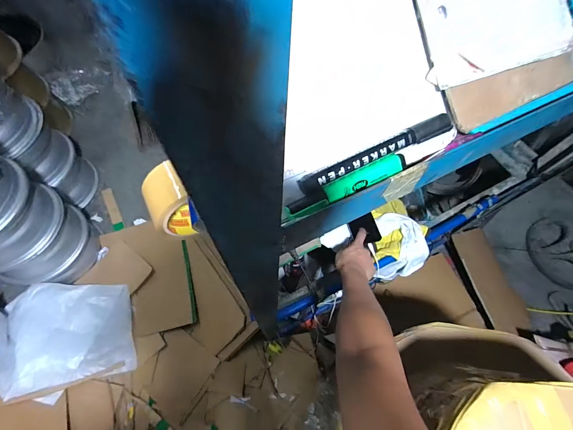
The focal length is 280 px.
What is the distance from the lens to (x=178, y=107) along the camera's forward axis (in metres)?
0.078

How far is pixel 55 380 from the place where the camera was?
1103mm

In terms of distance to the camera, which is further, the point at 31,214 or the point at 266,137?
the point at 31,214

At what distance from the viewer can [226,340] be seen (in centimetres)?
125.1

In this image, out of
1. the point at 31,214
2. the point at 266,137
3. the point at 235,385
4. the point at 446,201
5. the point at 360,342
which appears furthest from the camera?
the point at 446,201

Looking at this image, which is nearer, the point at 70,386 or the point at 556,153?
the point at 556,153

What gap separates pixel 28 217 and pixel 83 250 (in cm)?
33.7

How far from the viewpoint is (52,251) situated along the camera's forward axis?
1.186 metres

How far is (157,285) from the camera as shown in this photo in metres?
1.323

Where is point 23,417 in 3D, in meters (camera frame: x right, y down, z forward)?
(-0.958, 0.736, 1.033)

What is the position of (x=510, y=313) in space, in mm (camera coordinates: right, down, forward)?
(964, 424, 1219)

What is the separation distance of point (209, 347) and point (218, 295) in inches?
8.76

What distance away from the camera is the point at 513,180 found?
987 mm

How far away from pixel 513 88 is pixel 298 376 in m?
1.248

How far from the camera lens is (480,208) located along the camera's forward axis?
0.866 metres

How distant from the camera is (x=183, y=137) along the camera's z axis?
0.287 feet

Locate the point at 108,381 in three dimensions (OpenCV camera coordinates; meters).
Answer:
(-0.732, 0.688, 1.170)

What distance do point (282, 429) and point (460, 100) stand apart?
134.6 cm

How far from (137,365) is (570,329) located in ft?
6.421

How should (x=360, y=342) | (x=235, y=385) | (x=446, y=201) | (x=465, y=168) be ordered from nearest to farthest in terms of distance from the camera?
(x=360, y=342) < (x=235, y=385) < (x=465, y=168) < (x=446, y=201)

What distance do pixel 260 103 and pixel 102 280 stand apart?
1.624 meters

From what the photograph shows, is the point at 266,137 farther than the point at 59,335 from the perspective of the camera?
No

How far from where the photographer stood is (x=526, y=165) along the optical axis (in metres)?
0.982
